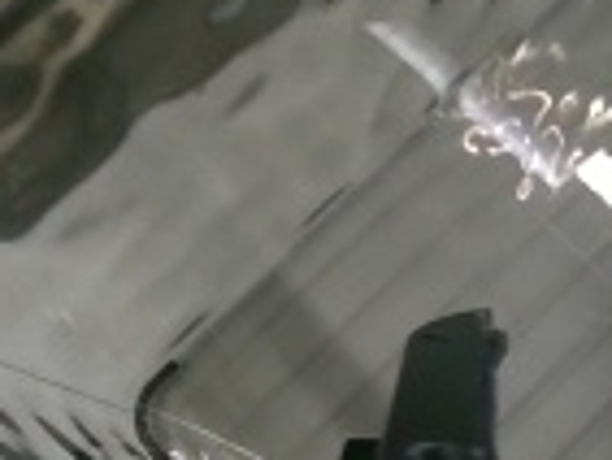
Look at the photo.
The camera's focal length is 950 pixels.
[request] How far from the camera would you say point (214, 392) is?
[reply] 16.5 cm
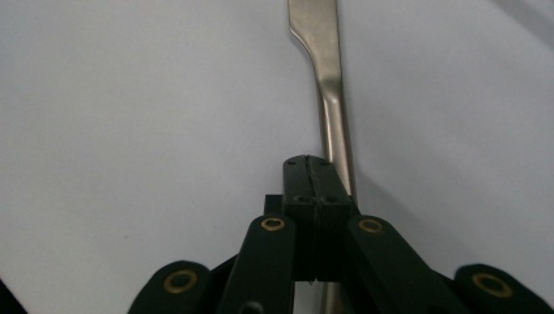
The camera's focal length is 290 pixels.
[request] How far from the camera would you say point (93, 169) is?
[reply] 12.4 cm
